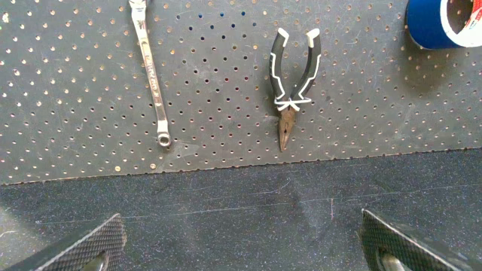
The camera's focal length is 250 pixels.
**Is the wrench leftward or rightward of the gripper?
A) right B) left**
B

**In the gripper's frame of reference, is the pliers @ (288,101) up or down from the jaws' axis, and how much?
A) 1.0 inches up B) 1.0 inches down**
B

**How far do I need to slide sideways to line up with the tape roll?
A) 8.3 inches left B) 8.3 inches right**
B

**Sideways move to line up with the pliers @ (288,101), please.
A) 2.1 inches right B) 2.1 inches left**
A

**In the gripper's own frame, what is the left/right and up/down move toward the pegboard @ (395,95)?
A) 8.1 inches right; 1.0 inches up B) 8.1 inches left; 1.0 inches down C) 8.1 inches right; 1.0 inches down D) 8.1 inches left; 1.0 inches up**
C

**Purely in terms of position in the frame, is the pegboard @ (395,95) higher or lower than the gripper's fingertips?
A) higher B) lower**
A

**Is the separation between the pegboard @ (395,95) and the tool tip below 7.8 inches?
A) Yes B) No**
B

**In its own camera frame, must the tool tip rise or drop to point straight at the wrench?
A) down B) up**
B

